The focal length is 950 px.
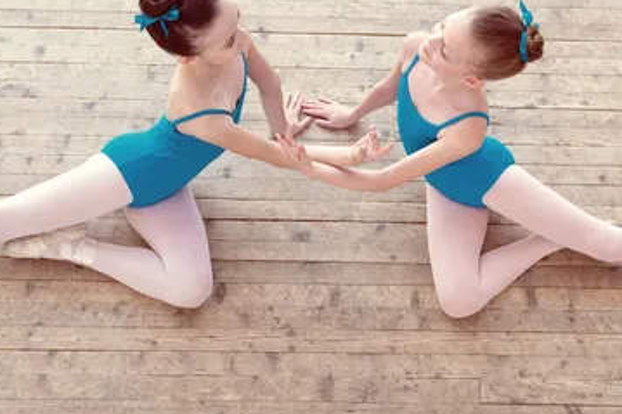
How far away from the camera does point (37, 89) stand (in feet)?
8.82

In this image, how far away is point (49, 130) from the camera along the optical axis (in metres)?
2.63

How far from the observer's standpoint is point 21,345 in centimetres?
235

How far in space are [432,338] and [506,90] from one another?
0.80 metres

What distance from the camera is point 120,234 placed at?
2497 mm

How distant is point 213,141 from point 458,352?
83 centimetres

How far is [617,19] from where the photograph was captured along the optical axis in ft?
9.50

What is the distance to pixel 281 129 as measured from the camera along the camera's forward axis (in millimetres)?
2452

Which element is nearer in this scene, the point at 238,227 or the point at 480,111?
the point at 480,111

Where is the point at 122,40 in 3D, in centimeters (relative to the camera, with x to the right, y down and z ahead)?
(-55, -49, 277)

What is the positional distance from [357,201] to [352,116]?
0.77ft

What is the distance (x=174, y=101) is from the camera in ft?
6.84

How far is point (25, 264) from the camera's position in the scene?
2.45 m

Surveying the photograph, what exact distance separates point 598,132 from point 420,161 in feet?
2.71

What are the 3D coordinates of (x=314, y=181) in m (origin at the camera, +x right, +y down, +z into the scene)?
(0.01, -0.07, 2.61)

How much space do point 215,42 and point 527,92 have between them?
3.94 ft

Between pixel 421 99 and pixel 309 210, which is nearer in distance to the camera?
pixel 421 99

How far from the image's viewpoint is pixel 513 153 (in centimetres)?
267

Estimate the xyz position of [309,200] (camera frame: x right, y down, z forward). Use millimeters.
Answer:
(-5, -19, 2583)

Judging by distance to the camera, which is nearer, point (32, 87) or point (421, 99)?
point (421, 99)

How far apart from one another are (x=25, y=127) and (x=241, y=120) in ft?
1.98
